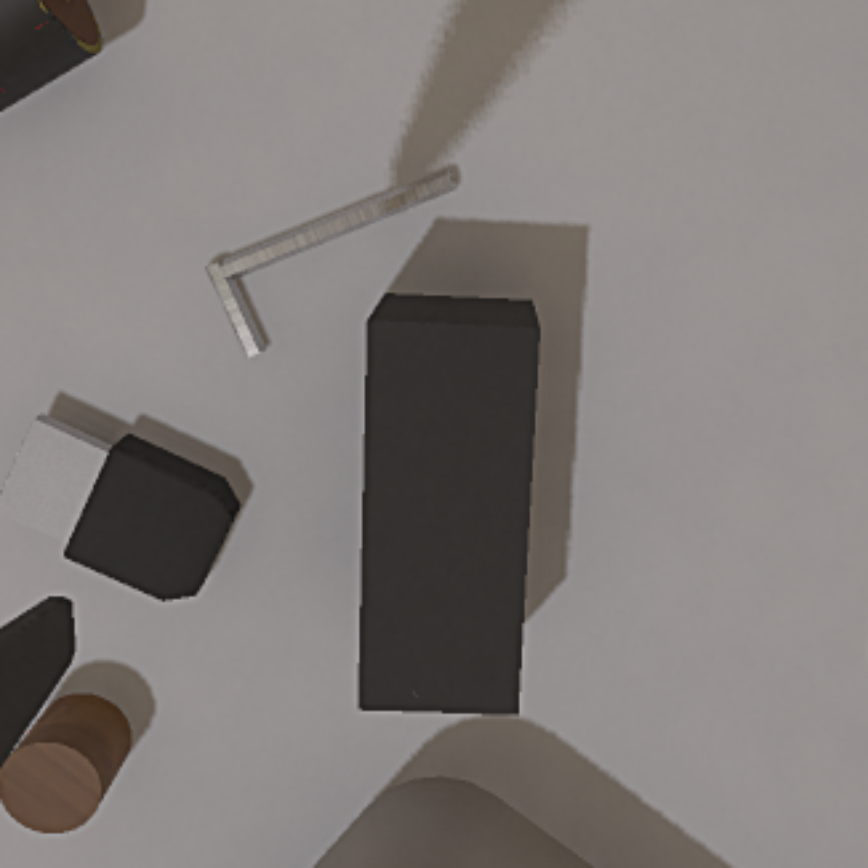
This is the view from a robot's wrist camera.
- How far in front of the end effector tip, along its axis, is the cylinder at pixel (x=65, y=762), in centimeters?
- 8.6 cm
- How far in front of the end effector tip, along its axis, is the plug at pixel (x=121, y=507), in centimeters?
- 9.7 cm
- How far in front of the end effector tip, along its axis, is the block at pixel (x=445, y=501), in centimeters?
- 7.3 cm
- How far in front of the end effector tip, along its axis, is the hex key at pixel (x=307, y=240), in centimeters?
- 10.4 cm
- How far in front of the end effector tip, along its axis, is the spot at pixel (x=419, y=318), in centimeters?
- 7.8 cm
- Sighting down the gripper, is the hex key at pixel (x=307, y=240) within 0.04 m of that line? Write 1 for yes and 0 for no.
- 0
